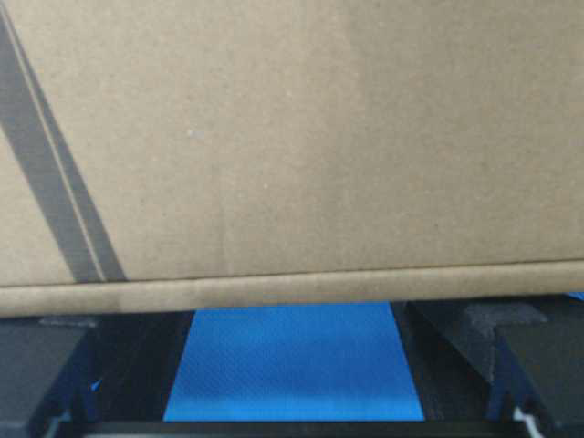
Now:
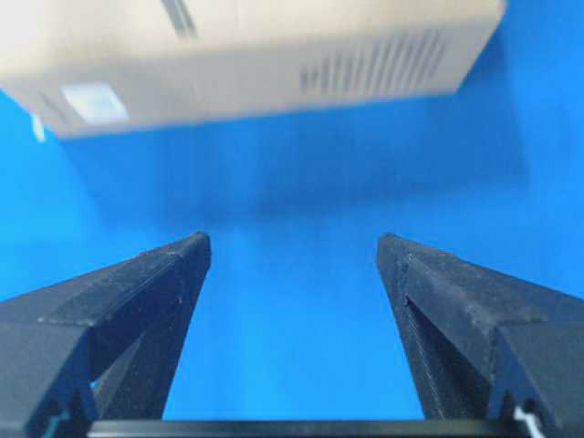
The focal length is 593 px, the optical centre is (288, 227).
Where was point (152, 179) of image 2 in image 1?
hidden
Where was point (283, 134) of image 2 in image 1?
hidden
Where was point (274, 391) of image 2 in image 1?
out of view
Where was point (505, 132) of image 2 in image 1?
out of view
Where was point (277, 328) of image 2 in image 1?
out of view
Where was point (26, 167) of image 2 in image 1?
out of view
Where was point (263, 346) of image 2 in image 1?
out of view
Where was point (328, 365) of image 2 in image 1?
out of view
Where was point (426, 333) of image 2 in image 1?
on the gripper
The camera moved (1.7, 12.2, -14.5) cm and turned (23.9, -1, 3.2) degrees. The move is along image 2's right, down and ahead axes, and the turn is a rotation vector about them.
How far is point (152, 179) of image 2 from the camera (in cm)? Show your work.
Same point in image 1: hidden, so can't triangulate
Depth ≈ 30.1 cm
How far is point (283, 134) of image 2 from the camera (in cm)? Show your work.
Same point in image 1: hidden, so can't triangulate
Depth ≈ 30.6 cm
